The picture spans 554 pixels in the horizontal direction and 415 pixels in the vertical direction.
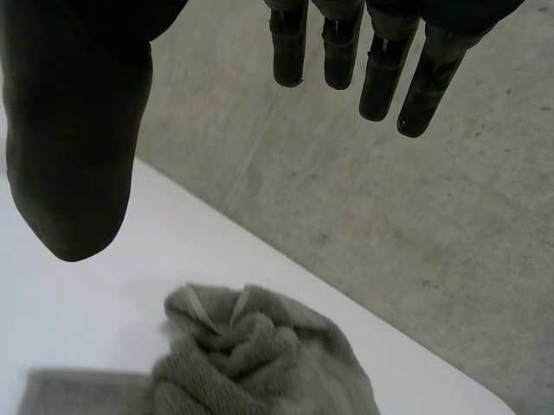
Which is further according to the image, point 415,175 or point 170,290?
point 415,175

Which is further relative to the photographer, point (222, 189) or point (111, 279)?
point (222, 189)

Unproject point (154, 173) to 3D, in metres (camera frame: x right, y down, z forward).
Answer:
(-0.263, -0.069, 0.750)

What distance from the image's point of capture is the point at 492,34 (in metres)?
0.529

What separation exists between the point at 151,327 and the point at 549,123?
0.636 metres

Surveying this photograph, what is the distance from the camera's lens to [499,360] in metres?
0.598

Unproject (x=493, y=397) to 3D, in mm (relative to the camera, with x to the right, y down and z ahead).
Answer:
(387, 340, 594)

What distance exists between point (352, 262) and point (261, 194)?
22.4 centimetres

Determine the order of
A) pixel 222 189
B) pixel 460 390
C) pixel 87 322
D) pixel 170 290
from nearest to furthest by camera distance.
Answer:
pixel 87 322 < pixel 170 290 < pixel 460 390 < pixel 222 189

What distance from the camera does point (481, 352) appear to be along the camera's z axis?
0.605m

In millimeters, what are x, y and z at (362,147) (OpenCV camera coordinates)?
(161, -104, 621)

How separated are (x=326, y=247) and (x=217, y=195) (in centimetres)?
25.4

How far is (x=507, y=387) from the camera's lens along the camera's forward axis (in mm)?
600

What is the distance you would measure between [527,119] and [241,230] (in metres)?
0.531

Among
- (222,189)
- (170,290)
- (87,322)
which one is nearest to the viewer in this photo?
(87,322)

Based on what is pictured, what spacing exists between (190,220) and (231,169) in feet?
0.486

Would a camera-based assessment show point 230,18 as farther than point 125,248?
Yes

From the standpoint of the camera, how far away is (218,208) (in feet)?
2.408

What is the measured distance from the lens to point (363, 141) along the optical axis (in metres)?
0.618

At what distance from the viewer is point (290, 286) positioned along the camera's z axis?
58.8cm

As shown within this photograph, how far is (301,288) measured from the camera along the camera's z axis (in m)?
0.602

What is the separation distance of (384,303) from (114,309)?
1.590 ft

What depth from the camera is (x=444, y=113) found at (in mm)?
569
